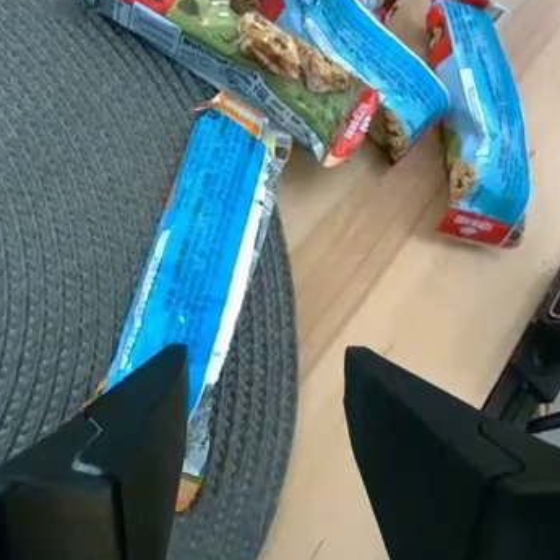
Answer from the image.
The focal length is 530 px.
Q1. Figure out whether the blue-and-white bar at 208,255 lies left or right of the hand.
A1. left

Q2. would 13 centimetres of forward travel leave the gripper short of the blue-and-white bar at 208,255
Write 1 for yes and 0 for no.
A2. 0

